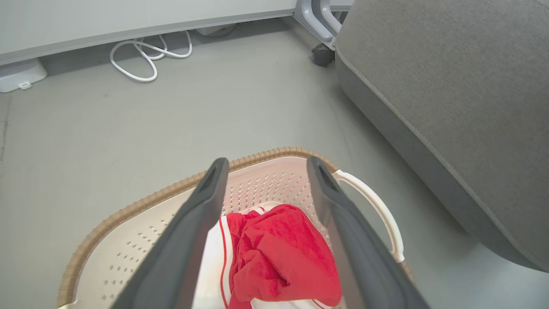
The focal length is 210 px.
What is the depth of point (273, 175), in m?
0.284
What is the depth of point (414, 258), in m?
0.373
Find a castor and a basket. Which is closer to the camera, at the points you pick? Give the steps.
Castor: at (321, 55), depth ≈ 60.5 cm
Basket: at (141, 204), depth ≈ 19.8 cm
Comparison: 19.8 < 60.5
Closer: basket
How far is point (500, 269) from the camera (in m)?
0.388
